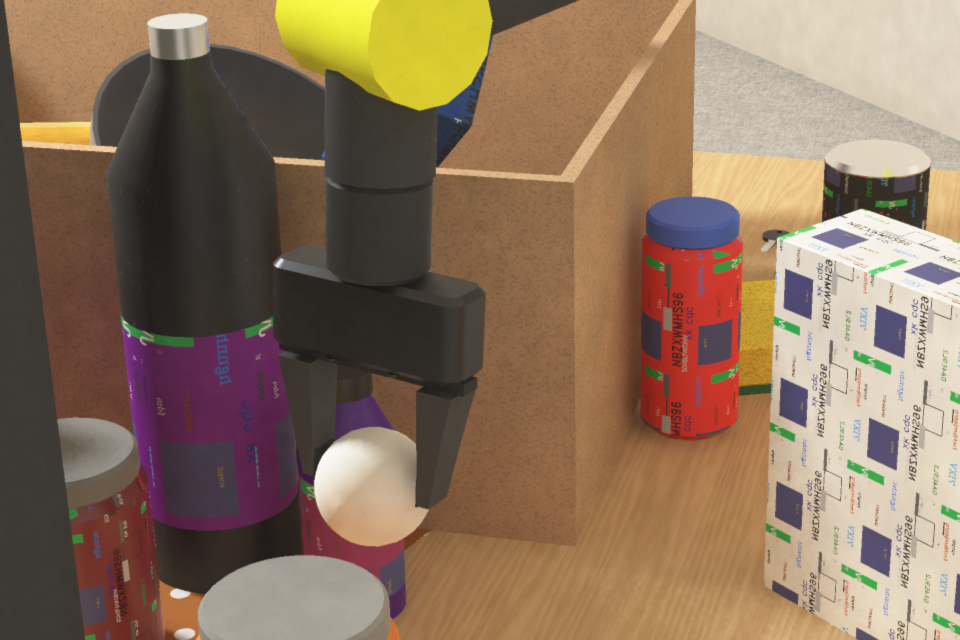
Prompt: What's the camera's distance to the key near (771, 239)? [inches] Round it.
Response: 60 inches

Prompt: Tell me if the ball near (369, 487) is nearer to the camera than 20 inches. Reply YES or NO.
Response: NO

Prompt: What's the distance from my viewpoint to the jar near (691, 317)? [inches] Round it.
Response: 46 inches

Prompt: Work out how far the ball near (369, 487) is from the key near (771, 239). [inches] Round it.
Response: 28 inches

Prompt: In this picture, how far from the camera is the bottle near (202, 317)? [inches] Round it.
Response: 39 inches

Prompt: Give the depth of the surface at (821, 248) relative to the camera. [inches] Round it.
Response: 38 inches

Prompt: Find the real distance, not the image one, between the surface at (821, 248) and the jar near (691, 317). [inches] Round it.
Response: 9 inches

